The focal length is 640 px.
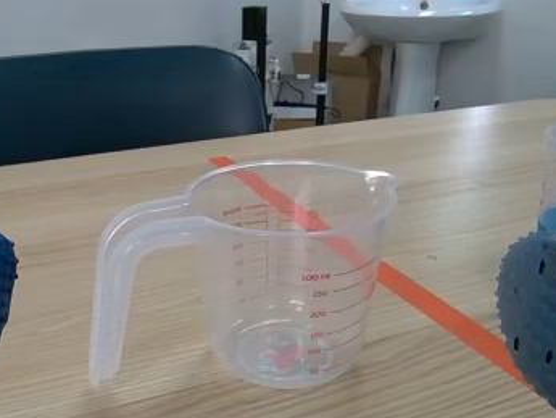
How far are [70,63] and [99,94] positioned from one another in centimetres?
4.9

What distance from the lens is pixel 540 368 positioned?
10.8 cm

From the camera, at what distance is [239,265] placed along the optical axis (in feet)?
0.83

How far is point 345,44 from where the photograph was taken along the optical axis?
258.8cm

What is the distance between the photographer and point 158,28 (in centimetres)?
169.8

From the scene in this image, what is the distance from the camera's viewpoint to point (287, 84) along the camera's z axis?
2685 mm

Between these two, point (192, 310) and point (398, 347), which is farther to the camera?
point (192, 310)

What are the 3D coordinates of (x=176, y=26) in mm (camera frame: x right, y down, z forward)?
(-279, -493, 1748)

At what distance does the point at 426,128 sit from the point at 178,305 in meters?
0.48

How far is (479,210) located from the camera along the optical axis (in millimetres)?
519

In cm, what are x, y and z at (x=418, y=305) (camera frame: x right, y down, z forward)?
(8.0, 5.6, 37.4)

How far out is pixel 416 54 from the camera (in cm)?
244.1

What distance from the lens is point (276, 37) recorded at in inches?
101.35

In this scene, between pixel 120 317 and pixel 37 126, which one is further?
pixel 37 126

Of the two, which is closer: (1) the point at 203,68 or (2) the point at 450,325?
(2) the point at 450,325

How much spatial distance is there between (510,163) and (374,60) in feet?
6.56

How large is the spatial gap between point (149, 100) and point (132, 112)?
26 millimetres

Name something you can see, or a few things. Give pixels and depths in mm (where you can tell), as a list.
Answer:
- blue chair (81, 100): 748 mm
- empty beaker (289, 270)
